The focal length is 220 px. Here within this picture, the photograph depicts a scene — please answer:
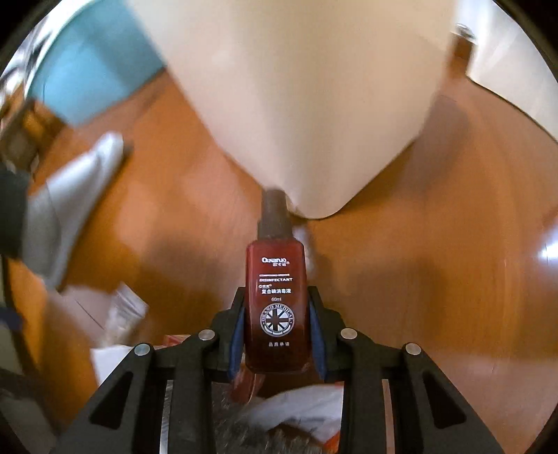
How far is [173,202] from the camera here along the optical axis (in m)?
0.223

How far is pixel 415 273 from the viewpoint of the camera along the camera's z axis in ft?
0.506

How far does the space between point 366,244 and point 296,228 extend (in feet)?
0.204

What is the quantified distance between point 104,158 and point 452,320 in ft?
1.590

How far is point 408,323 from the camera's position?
14.2 cm

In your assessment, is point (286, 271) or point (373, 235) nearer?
point (286, 271)

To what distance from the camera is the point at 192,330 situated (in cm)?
17.1

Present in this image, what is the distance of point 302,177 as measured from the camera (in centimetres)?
13.5

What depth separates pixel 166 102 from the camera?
32.4 centimetres

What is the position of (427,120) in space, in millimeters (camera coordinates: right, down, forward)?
(208, -164, 207)

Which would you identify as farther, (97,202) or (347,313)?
(97,202)

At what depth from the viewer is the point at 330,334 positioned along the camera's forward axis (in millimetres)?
81

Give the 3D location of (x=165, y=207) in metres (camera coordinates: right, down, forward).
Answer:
(-0.126, -0.037, 0.223)

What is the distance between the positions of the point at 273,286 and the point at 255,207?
11.3cm

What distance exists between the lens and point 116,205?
0.248 metres

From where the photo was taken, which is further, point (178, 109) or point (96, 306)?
point (178, 109)

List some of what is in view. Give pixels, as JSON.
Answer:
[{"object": "smooth cream plastic bin", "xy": [314, 105]}, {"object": "teal box", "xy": [93, 66]}]

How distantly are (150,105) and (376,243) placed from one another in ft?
1.626
